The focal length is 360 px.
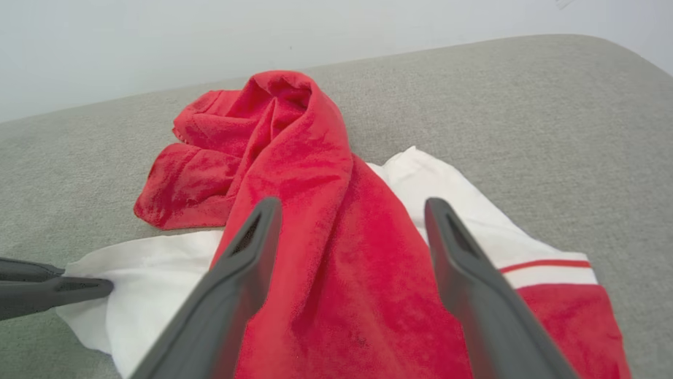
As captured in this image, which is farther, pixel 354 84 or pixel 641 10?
pixel 641 10

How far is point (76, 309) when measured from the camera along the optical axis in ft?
0.68

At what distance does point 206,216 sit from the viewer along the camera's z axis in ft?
0.79

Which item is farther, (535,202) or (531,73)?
(531,73)

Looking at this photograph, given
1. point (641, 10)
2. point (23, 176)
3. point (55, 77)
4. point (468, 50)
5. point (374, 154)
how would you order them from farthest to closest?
point (55, 77) → point (641, 10) → point (468, 50) → point (23, 176) → point (374, 154)

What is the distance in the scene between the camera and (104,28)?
572mm

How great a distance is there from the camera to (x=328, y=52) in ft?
1.96

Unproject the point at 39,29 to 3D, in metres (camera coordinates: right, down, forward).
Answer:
(-0.484, -0.261, 0.572)

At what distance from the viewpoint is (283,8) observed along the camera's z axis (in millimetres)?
552

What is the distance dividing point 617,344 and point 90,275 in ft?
0.91

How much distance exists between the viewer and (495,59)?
14.67 inches

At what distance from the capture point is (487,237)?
191 millimetres

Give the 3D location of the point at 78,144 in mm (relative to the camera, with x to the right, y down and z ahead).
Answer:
(-262, -46, 363)

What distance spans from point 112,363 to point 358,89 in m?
0.29

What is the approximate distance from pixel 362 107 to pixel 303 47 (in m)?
0.32

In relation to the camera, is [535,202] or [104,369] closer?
[104,369]

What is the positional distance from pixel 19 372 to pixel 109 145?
0.21 meters

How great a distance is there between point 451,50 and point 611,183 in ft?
0.85

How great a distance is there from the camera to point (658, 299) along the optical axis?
0.17 m

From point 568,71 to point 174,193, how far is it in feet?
1.20

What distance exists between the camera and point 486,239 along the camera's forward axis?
0.19m

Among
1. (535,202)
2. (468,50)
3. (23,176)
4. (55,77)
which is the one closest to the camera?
(535,202)

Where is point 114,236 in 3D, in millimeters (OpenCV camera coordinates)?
(-154, 33, 250)
